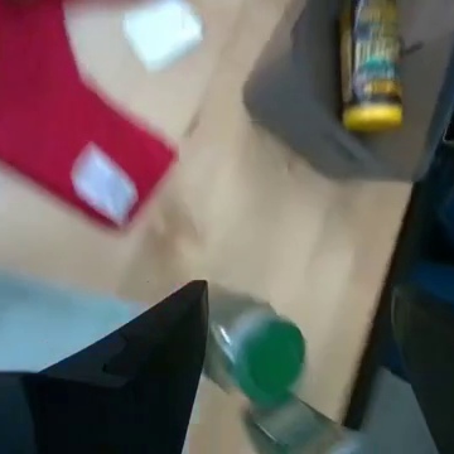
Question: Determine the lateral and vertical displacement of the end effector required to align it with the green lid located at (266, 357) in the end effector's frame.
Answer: left by 0.1 inches; down by 3.1 inches

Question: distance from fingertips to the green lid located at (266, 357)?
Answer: 4.5 inches

